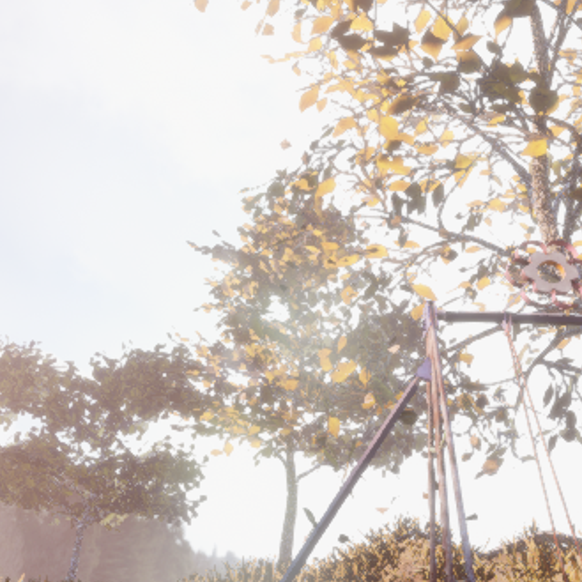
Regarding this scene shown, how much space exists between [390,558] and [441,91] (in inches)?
674

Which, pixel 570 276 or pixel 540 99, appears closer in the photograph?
pixel 570 276

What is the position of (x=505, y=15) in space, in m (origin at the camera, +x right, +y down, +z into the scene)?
(6.45, -8.45, 18.70)

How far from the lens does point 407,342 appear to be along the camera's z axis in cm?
4345

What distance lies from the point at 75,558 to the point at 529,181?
123 feet

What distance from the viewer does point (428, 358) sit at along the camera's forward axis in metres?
8.14

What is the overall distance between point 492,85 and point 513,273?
41.5 ft

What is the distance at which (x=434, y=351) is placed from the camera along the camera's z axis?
7968 millimetres

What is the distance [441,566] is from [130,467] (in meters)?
25.7

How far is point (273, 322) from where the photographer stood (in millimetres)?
51940

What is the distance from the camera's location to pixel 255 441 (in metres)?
43.1

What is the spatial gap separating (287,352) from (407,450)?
56.3 feet

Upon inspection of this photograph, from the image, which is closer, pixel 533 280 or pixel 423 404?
pixel 533 280

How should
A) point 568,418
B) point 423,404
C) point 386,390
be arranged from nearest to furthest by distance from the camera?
point 386,390 < point 568,418 < point 423,404

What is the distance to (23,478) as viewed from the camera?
136 ft

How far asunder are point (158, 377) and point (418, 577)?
1008 inches

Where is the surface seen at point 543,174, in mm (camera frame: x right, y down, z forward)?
(9574, -4420, 23310)

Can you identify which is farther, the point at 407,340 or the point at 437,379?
the point at 407,340

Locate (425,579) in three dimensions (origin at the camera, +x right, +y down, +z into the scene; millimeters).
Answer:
(4409, 9768, 19293)

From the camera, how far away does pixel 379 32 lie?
1977cm

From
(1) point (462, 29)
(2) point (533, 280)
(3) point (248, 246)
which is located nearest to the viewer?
(2) point (533, 280)

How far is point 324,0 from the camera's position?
22.8 meters

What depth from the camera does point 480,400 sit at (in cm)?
2644
